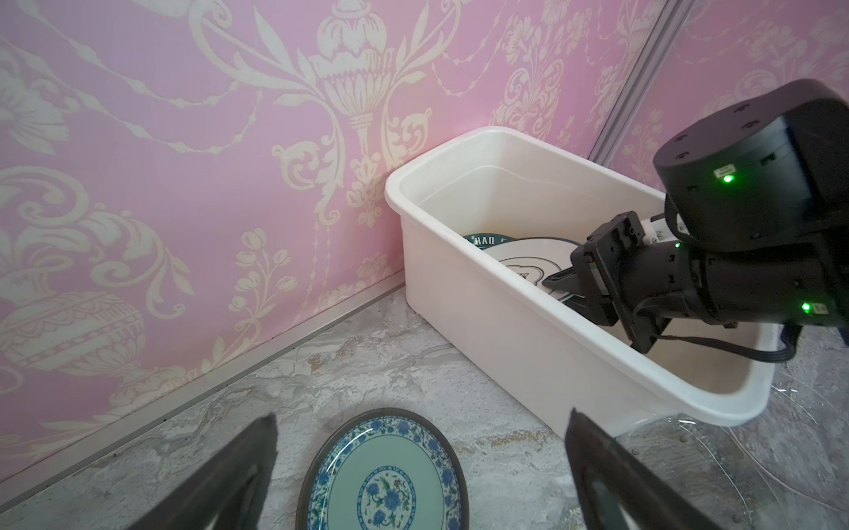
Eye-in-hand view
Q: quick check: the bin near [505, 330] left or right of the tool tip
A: That's right.
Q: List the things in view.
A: There is a white tub with plates in it, a blue-patterned plate, a black robot gripper, two blurry dark gripper fingers, a marbled surface and pink patterned wall covering.
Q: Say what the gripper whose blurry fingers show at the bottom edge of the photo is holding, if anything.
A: It does not appear to be holding anything, as its dark fingers are spread apart.
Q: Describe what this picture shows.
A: A black robot gripper reaches into a white plastic tub with plates inside, while a plate with a blue floral pattern lies on a grey marbled surface beside a pink patterned wall.
